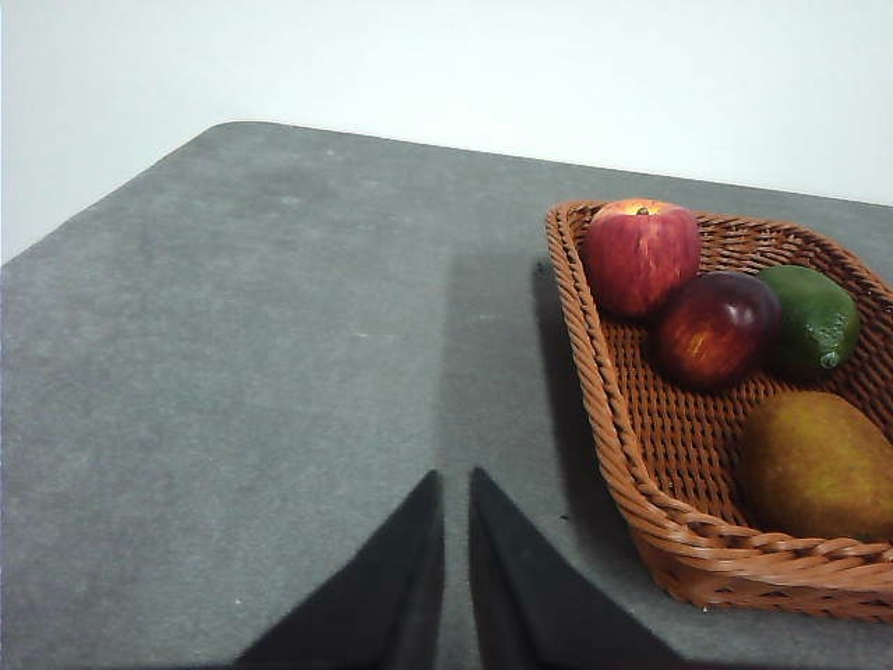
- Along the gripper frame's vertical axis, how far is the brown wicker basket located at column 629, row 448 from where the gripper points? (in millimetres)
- down 45 mm
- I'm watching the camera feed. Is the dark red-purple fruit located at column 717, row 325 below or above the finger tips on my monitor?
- above
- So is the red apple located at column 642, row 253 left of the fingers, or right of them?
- right
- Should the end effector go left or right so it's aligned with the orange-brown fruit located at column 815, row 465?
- right
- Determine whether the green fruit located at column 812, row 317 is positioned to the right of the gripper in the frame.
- yes
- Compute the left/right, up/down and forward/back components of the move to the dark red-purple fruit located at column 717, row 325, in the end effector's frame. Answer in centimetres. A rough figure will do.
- right 13 cm, down 4 cm and forward 20 cm
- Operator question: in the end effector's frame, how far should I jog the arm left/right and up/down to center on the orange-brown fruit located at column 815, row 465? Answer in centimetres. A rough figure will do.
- right 14 cm and down 6 cm
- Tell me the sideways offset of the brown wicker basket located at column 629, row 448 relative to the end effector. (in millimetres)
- right 60 mm
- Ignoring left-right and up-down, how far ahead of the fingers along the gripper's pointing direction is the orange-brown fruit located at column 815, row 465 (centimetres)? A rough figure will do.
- 11 cm
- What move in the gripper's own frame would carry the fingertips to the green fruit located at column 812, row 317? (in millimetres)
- right 188 mm, down 39 mm and forward 216 mm
